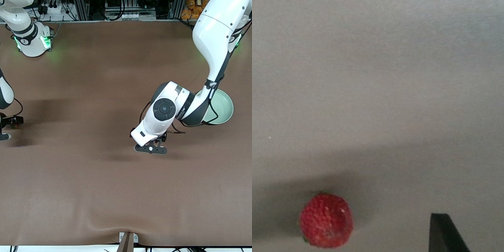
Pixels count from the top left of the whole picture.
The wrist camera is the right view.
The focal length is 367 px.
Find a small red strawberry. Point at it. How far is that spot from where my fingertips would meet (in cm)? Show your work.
Where the fingertips would meet: at (322, 234), depth ≈ 16.4 cm
Small red strawberry: at (325, 219), depth ≈ 20.0 cm
Forward = object depth - fingertip depth = 20.0 - 16.4 = 3.6 cm
Right of the fingertips ≈ -0.1 cm
Down from the fingertips ≈ 0.5 cm
Total distance = √(forward² + right² + down²) = √(3.6² + (-0.1)² + 0.5²) = 3.6 cm
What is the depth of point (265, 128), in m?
0.212
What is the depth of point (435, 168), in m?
0.226
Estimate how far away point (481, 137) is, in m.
0.226
